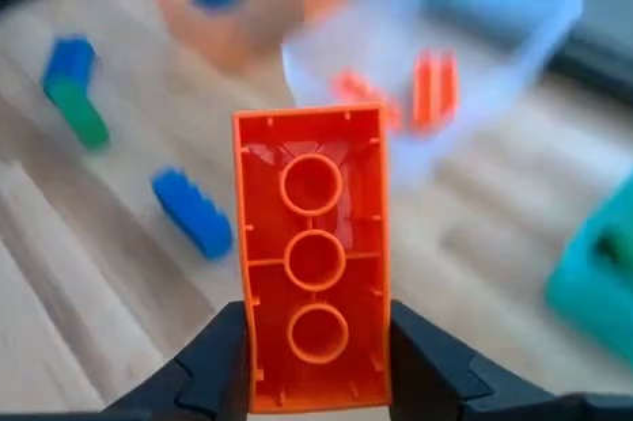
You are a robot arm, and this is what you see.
[request] The red block: how wide? Tell me briefly.
[reply] The red block: about 3.1 cm.
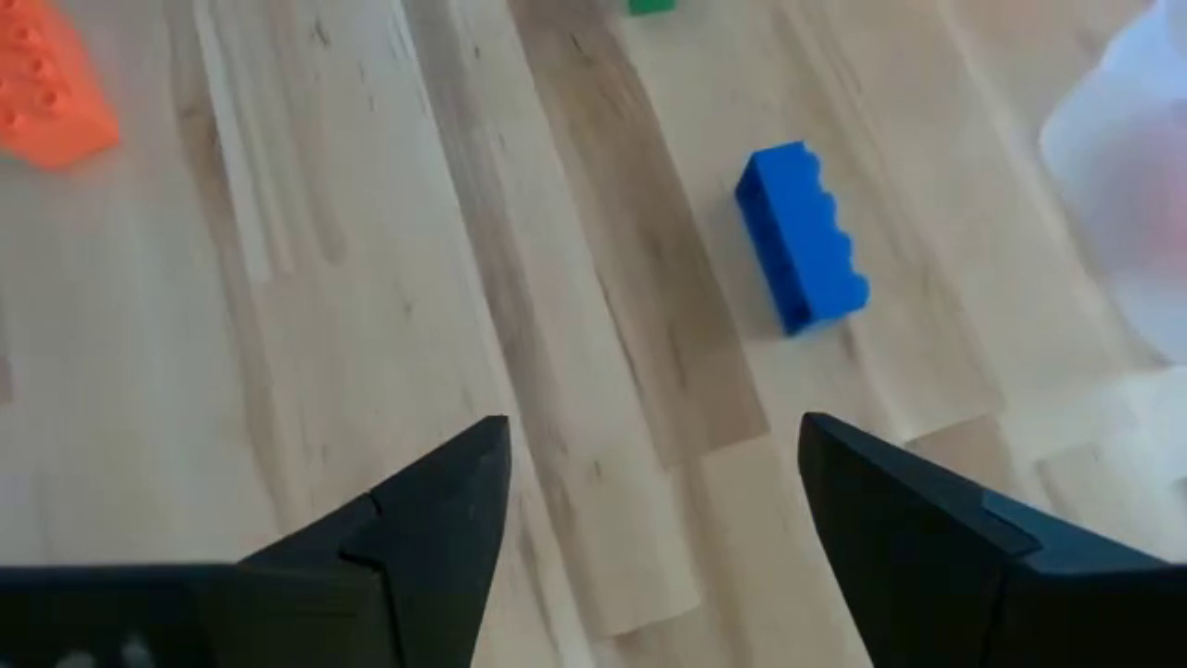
[request] The loose blue brick: how wide? Tell me briefly.
[reply] The loose blue brick: about 3.2 cm.
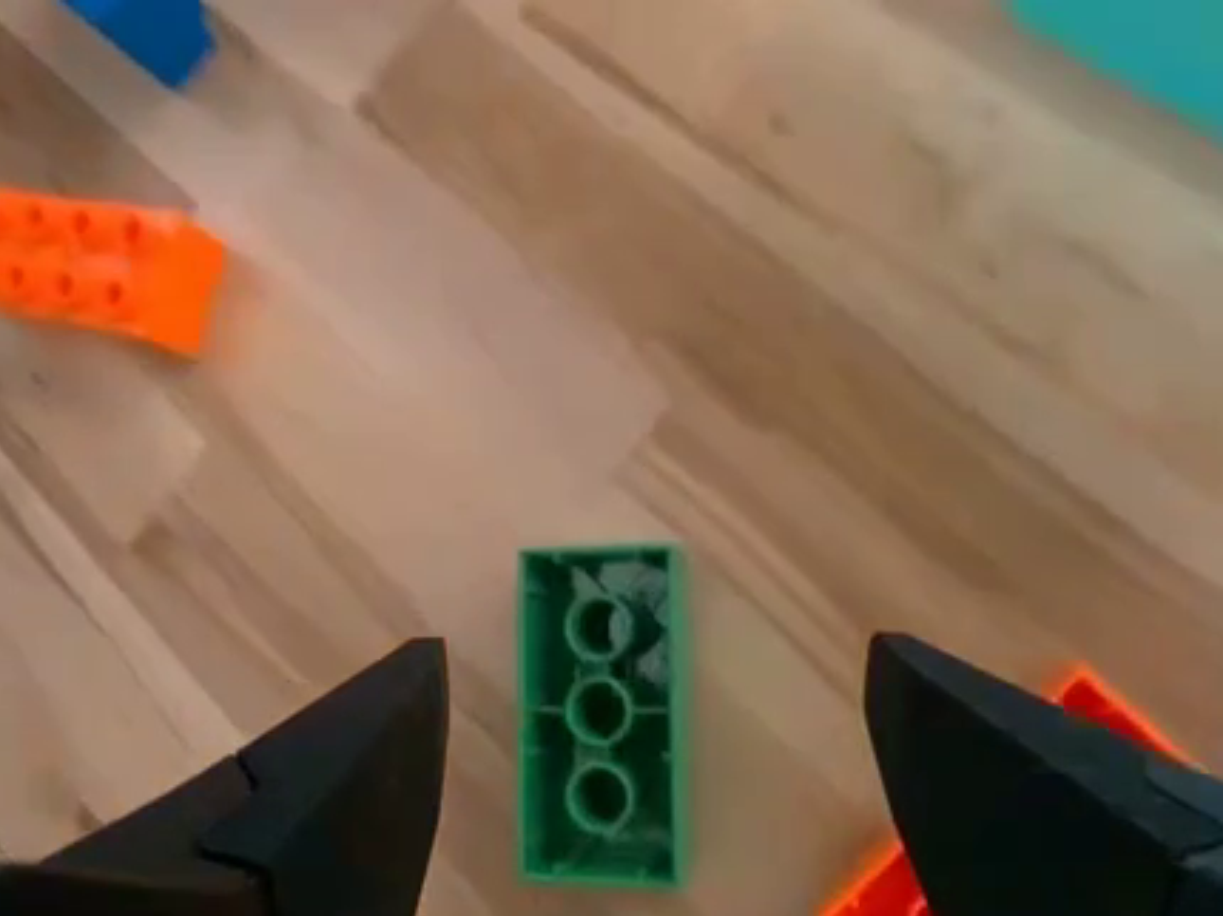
[request] The green block: how wide? Tell me briefly.
[reply] The green block: about 3.4 cm.
